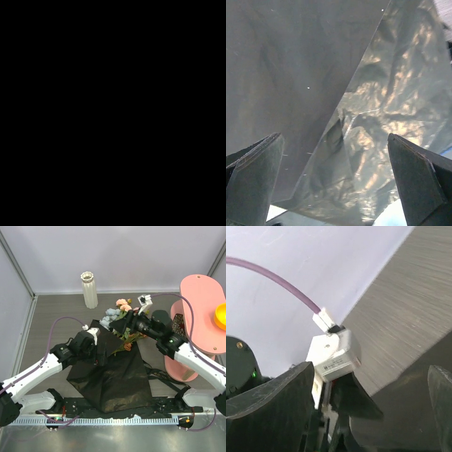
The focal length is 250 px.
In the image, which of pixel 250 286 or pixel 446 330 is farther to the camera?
pixel 250 286

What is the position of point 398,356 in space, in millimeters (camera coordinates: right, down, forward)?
(130, 37, 529)

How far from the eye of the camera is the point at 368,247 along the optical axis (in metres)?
0.756

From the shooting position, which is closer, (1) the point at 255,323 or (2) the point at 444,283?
(2) the point at 444,283

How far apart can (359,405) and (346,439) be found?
122 mm

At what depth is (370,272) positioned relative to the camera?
78.9cm

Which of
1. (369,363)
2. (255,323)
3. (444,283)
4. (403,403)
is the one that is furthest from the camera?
(255,323)

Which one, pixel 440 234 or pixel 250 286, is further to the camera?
pixel 250 286

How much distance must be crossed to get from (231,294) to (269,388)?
2.097ft

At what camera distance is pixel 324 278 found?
75.1 cm

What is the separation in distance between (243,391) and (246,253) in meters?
0.531

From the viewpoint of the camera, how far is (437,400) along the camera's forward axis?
0.125 m

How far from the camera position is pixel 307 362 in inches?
5.77

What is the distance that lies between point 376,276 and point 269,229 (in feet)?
1.014

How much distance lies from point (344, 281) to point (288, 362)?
319mm

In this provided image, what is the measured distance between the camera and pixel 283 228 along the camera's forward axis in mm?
652

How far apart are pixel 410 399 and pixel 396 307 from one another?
0.801ft

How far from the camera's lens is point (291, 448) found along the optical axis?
0.382 ft

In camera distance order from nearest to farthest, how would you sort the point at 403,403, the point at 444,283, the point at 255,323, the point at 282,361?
the point at 403,403 → the point at 444,283 → the point at 255,323 → the point at 282,361

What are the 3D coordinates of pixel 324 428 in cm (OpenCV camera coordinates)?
(-1.6, 9.8, 27.2)

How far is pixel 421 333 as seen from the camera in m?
0.510

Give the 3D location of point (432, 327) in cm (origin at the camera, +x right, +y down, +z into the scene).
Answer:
(19.6, -2.4, 49.4)

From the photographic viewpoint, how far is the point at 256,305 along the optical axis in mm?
715
